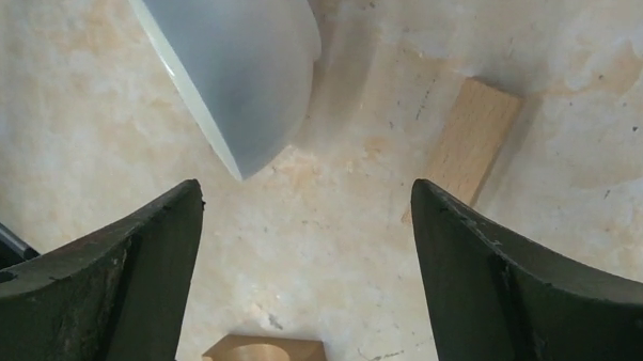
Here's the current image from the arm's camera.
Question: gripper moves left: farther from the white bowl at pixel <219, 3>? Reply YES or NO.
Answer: NO

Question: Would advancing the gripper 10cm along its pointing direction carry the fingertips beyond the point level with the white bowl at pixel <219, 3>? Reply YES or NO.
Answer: YES

